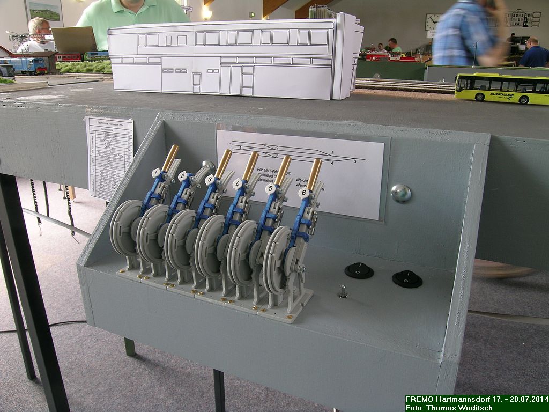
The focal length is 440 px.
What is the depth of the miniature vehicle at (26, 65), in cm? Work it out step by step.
Opposite edges: (0, 64), (46, 64)
Physical size ≈ 13.8 cm
Apparent size = 46 - 0 = 46 px
Depth = focal length × physical size / apparent size = 440 × 13.8 / 46 = 132.0 cm
